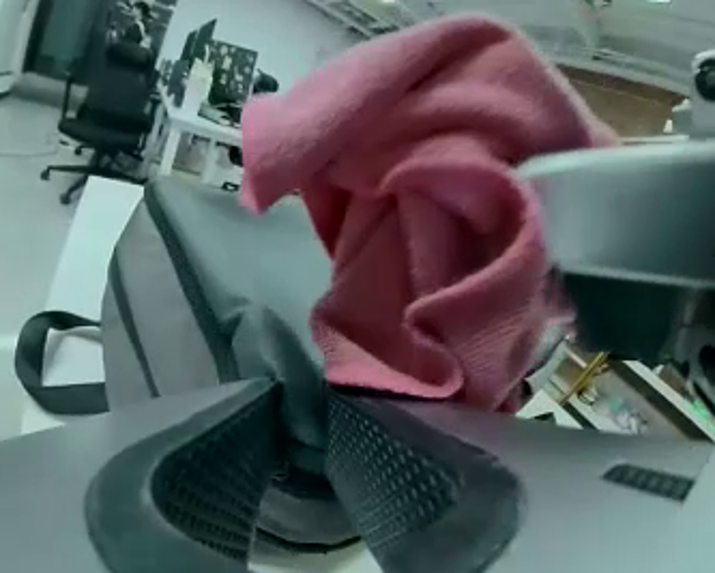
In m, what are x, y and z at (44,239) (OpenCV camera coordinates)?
(-1.535, -0.166, 1.151)

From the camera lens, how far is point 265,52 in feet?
12.885

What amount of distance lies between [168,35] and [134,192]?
4718mm

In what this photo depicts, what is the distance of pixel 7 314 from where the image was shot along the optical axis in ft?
2.613

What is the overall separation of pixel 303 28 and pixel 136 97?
3.583m

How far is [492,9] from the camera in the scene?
271.6 cm

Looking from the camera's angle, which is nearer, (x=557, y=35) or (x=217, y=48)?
(x=217, y=48)

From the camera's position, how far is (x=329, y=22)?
4123 millimetres

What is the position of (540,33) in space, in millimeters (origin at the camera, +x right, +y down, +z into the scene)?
(2114, -2584, 2705)

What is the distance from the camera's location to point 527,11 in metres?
2.479

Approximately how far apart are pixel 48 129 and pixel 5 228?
1956 millimetres

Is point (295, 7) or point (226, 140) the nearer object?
point (226, 140)

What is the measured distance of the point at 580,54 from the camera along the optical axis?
2.392 m

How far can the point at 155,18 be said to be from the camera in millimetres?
2867

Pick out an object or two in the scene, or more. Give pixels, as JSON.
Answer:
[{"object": "cloth", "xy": [434, 211]}, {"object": "grey backpack fabric", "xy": [288, 391]}]

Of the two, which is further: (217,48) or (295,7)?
(295,7)

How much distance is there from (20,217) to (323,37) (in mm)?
4983

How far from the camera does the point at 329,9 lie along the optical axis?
12.324ft
